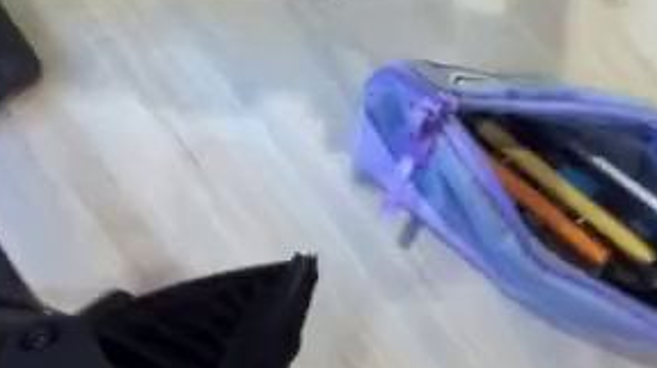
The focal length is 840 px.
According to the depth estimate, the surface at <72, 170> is 50.3 centimeters from the camera.
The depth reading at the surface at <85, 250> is 49.1 centimeters.
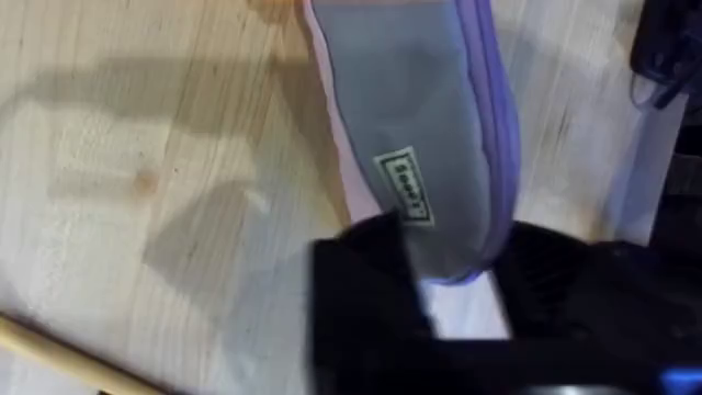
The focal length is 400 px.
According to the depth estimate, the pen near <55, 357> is 19.4 centimeters from the camera.
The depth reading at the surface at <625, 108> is 29.8 centimeters.
